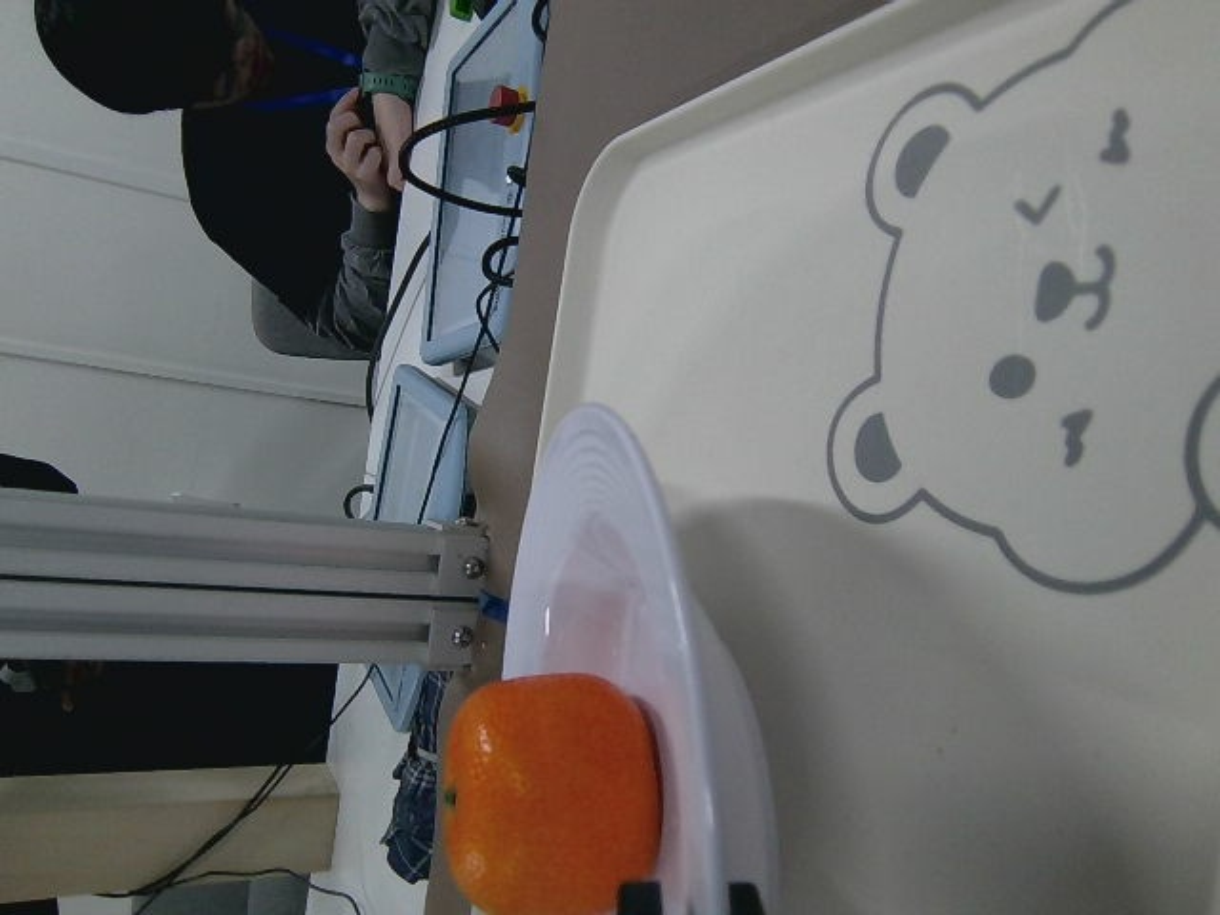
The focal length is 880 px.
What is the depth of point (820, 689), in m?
0.217
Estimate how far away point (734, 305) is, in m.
0.268
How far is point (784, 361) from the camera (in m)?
0.244
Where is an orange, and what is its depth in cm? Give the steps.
Position in the image: (551, 790)
Edge pixels: (447, 793), (662, 793)
Size in the image = 662 − 447 = 215 px
Physical size ≈ 4.9 cm
Distance from the camera = focal length × physical size / size in the image = 880 × 4.9 / 215 = 20.1 cm
